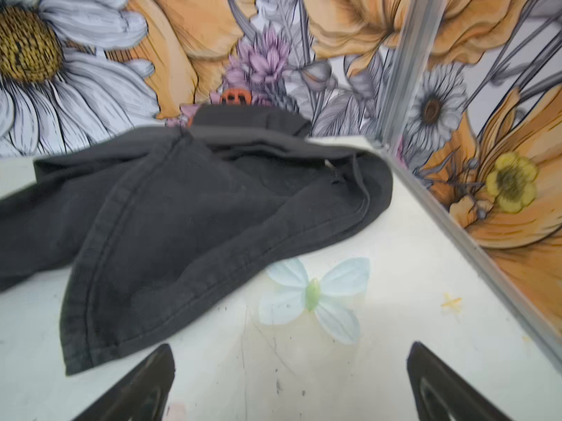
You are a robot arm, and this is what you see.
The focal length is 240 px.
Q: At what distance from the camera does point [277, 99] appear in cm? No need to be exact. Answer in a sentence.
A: Looking through the camera, point [277, 99] is about 43 cm away.
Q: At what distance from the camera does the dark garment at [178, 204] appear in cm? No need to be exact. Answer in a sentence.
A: Looking through the camera, the dark garment at [178, 204] is about 22 cm away.
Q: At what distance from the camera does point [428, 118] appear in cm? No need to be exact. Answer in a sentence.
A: Looking through the camera, point [428, 118] is about 39 cm away.
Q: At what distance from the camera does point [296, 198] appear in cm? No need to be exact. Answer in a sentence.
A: Looking through the camera, point [296, 198] is about 23 cm away.
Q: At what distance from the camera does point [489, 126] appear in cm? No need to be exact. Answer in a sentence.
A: Looking through the camera, point [489, 126] is about 29 cm away.
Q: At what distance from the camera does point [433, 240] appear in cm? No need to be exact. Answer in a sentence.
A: Looking through the camera, point [433, 240] is about 25 cm away.
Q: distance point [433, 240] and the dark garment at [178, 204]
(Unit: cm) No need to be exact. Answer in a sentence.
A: The Euclidean distance from point [433, 240] to the dark garment at [178, 204] measures 26 cm.
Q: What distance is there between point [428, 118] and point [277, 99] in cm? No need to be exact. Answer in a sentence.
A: Point [428, 118] and point [277, 99] sit about 26 cm from each other.
